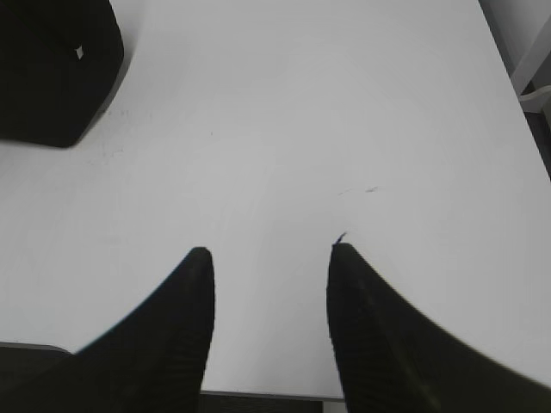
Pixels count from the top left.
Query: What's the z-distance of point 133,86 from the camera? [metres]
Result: 0.448
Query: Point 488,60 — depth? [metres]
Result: 0.483
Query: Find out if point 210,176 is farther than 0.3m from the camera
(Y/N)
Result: Y
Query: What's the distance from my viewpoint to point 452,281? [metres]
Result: 0.341
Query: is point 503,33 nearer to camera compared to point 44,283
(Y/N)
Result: N
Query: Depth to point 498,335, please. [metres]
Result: 0.320
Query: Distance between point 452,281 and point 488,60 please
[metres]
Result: 0.281
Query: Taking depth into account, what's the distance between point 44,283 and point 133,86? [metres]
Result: 0.218
